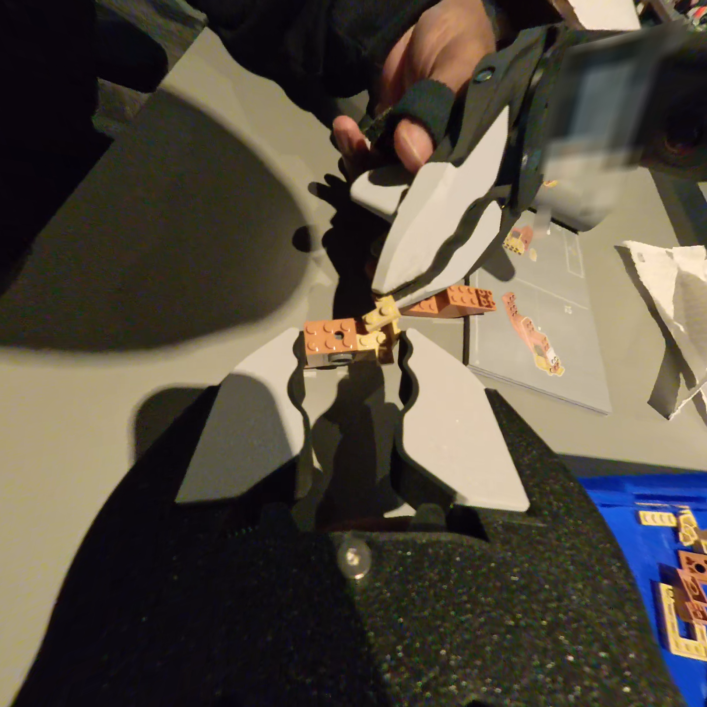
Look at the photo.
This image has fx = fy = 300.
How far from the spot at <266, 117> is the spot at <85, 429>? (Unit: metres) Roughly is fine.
0.23
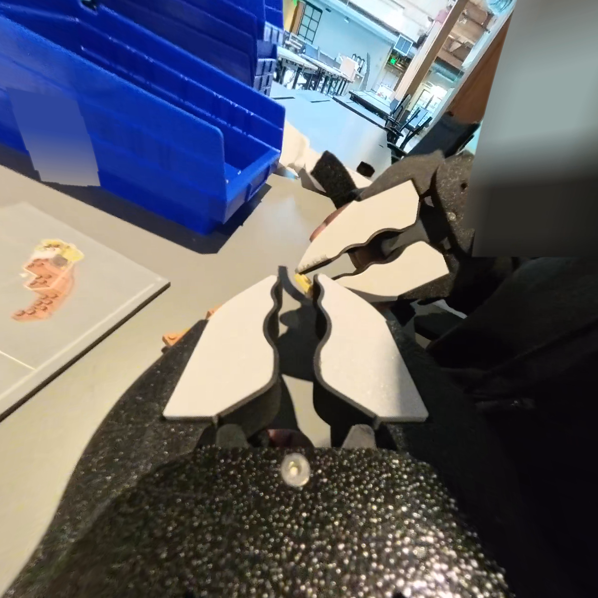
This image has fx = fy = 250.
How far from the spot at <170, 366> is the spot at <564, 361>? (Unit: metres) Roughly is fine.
0.23
